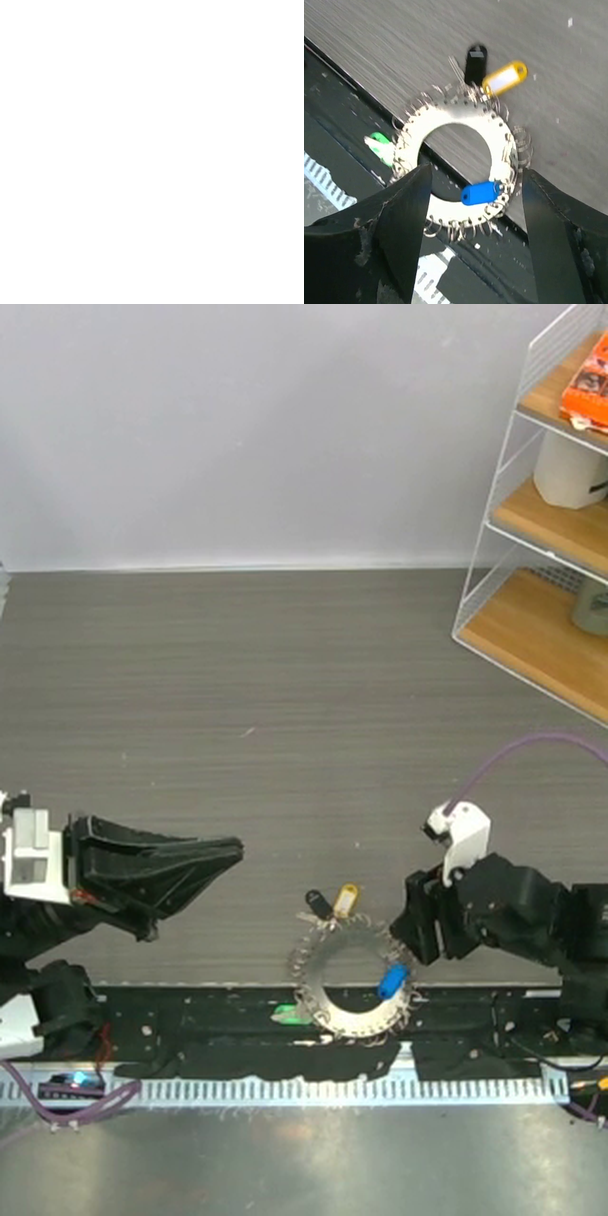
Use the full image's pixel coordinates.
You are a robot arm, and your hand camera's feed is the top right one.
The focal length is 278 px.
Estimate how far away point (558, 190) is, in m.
0.110
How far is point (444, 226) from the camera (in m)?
0.301
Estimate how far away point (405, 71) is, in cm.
31.9
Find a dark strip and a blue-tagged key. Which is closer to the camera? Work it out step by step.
Dark strip: pixel (332, 123), depth ~ 34.6 cm
Blue-tagged key: pixel (481, 194), depth ~ 28.1 cm
Comparison: 28.1 < 34.6
Closer to the camera: blue-tagged key
